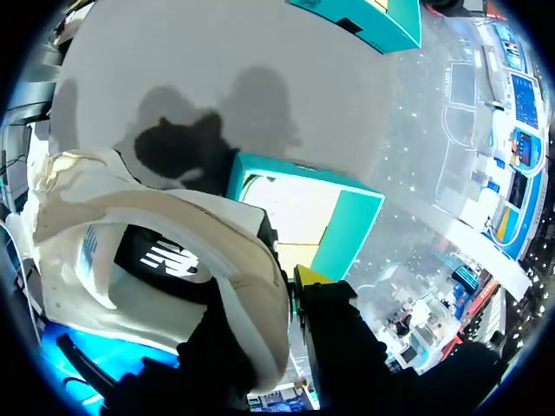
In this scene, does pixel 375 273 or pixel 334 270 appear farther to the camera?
pixel 375 273

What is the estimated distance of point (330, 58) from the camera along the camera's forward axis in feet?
1.07

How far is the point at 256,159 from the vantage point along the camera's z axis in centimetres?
32.1

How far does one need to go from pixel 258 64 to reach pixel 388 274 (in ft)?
3.54

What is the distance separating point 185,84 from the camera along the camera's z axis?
0.902 ft

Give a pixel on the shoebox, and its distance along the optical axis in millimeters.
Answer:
(346,225), 437 millimeters

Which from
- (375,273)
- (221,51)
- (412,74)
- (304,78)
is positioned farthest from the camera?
(375,273)

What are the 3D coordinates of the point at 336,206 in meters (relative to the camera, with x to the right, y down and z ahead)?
(0.155, 0.017, 0.479)

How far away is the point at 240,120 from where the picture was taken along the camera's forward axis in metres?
0.34

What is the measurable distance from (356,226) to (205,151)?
1.238ft

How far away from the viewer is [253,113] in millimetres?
342

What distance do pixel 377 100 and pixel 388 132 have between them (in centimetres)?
10.4

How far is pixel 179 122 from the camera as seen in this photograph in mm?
305

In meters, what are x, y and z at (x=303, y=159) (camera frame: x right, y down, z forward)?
(0.056, -0.095, 0.415)

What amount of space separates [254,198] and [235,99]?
0.719 ft

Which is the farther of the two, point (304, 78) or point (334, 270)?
point (334, 270)

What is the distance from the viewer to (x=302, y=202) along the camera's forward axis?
1.481 feet

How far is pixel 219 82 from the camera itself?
0.970ft

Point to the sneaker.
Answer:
[157, 261]
